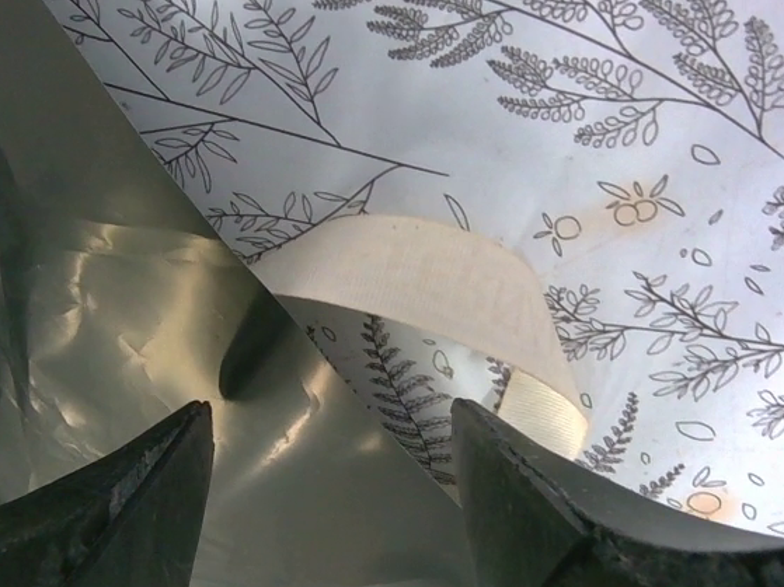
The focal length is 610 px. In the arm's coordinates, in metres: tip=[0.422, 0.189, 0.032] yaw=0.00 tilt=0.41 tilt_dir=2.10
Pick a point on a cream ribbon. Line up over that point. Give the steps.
Cream ribbon: pixel (400, 268)
Spot straight below the gripper: (350, 356)
Error right in the image ≈ 0.013 m
Error up in the image ≈ 0.032 m
Image right, in the arm's axes = (cos(yaw), sin(yaw)) = (cos(0.00), sin(0.00)) = (1.000, 0.000)
Image up, in the arm's axes = (-sin(yaw), cos(yaw)) = (0.000, 1.000)
Move = error right × image right + error up × image up = 0.013 × (1.000, 0.000) + 0.032 × (0.000, 1.000) = (0.013, 0.032) m
Target = tip + move = (0.422, 0.189) + (0.013, 0.032) = (0.435, 0.221) m
Distance to move = √(0.013² + 0.032²) = 0.035 m
Lined up to begin with (within 0.02 m)? 0.035 ≥ 0.02, so no
